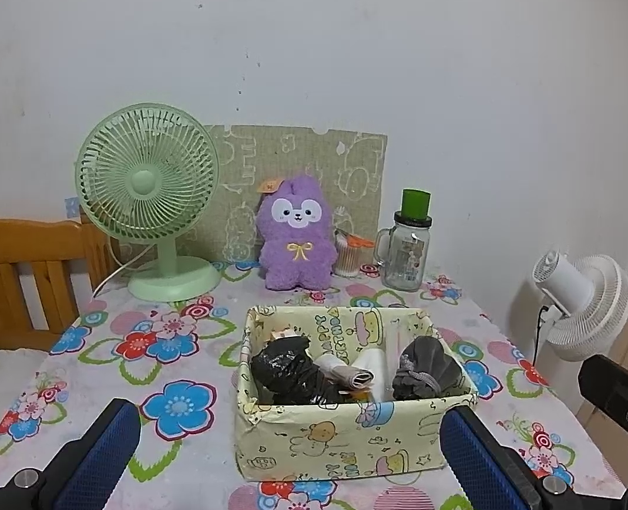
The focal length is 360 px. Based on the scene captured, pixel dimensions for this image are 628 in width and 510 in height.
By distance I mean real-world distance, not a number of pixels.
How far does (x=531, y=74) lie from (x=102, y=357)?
1054mm

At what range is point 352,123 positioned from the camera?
699mm

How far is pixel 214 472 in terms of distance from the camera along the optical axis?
0.28m

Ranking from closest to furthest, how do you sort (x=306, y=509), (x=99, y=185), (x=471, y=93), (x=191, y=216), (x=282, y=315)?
(x=306, y=509) < (x=282, y=315) < (x=99, y=185) < (x=191, y=216) < (x=471, y=93)

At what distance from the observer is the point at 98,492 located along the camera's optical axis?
0.217 ft

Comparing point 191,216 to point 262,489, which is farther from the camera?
point 191,216

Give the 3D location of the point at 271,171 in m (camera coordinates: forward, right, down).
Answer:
(0.710, -0.084, -0.169)

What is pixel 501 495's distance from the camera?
0.06m

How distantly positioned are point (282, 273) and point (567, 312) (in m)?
0.70

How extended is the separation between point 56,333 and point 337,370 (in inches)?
30.46

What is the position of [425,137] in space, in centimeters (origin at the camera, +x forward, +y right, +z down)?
(72.7, 24.1, -25.6)

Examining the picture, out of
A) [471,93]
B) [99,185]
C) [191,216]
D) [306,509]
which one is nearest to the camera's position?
[306,509]

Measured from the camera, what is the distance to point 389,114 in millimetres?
702

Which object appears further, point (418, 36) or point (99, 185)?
point (418, 36)

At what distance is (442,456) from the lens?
0.914 feet

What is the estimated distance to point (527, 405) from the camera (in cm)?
37.9

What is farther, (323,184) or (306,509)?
(323,184)

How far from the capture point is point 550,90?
2.345 feet

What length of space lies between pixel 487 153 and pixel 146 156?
0.71 m

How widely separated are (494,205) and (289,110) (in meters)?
0.52

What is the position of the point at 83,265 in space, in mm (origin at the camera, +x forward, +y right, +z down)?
(697, -515, 10)

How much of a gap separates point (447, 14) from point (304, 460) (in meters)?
0.85

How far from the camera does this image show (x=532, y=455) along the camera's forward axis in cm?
29.9
